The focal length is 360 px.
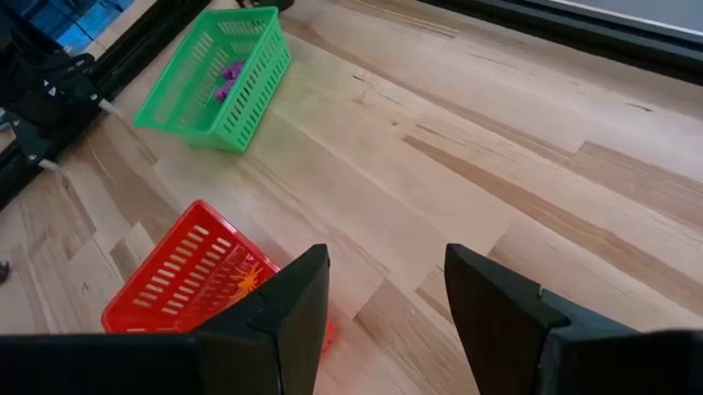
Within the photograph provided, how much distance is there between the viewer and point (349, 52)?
0.370 metres

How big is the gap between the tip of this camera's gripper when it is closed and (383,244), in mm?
162

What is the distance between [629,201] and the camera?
0.738ft

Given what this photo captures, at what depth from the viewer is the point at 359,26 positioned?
382 millimetres

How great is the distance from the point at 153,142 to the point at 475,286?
0.442 meters

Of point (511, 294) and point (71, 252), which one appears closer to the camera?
point (511, 294)

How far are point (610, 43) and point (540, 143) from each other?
9.5 cm

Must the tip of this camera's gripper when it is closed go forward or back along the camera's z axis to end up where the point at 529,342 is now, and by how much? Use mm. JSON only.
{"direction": "back", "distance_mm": 47}

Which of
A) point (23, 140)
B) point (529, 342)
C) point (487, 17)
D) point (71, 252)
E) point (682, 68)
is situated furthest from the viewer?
point (23, 140)

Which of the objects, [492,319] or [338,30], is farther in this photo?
[338,30]

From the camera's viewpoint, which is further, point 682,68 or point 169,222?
point 169,222

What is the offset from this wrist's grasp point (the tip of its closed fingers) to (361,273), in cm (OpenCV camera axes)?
(-0.8, 3.9, 15.7)

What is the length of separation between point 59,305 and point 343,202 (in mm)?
318

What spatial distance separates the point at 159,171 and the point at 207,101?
3.72 inches

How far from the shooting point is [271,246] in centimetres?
30.3

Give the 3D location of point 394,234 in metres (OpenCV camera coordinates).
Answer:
(0.028, 0.028, 0.270)

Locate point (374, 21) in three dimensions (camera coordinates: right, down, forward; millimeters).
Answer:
(17, -187, 377)

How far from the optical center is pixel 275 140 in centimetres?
35.3

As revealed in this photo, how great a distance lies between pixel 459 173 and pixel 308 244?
0.133 metres

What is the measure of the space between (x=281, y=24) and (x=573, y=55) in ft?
1.057

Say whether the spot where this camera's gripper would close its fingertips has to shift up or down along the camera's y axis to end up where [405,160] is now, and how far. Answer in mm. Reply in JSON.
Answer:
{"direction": "up", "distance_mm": 48}

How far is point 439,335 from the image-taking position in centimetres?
23.1

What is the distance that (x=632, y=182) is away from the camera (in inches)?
9.01

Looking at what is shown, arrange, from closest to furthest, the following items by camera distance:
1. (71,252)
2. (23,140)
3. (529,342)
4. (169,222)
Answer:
1. (529,342)
2. (169,222)
3. (71,252)
4. (23,140)

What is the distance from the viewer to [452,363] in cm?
22.1

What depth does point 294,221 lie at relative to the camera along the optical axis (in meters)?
0.306

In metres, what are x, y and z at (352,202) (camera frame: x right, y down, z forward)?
(-0.005, 0.004, 0.294)
